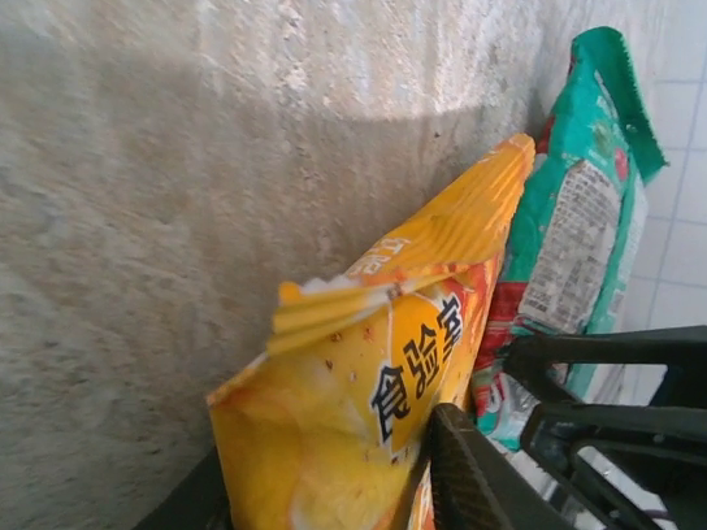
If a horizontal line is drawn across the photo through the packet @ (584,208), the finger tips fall below it.
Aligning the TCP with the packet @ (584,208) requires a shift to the right.
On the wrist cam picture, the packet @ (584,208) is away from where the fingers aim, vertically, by 0.3 centimeters up.
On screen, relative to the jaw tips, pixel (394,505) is lower.
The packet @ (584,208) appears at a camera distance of 18.6 centimeters.
